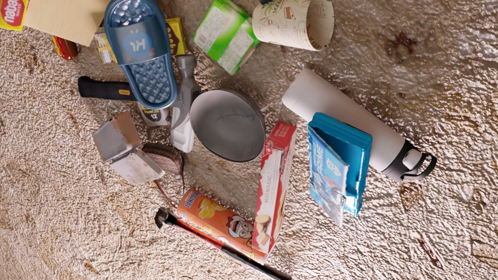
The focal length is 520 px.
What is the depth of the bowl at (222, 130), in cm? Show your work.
Edge pixels: (191, 125), (265, 125)
Actual size parallel to the image plane ~ 13.0 cm
Size in the image = 265 - 191 = 74 px
Depth = focal length * actual size / size in the image = 520 * 13.0 / 74 = 91.4 cm
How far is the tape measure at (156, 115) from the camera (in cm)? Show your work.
Edge pixels: (138, 107), (171, 112)
Actual size parallel to the image plane ~ 6.7 cm
Size in the image = sqrt((171 - 138)**2 + (112 - 107)**2) = 33 px
Depth = focal length * actual size / size in the image = 520 * 6.7 / 33 = 105.6 cm
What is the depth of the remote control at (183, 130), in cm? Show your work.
Edge pixels: (180, 110), (177, 148)
Actual size parallel to the image plane ~ 7.5 cm
Size in the image = sqrt((180 - 177)**2 + (148 - 110)**2) = 38 px
Depth = focal length * actual size / size in the image = 520 * 7.5 / 38 = 102.6 cm
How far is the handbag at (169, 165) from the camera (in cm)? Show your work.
Edge pixels: (149, 142), (175, 207)
Actual size parallel to the image plane ~ 15.3 cm
Size in the image = sqrt((175 - 149)**2 + (207 - 142)**2) = 70 px
Depth = focal length * actual size / size in the image = 520 * 15.3 / 70 = 113.7 cm
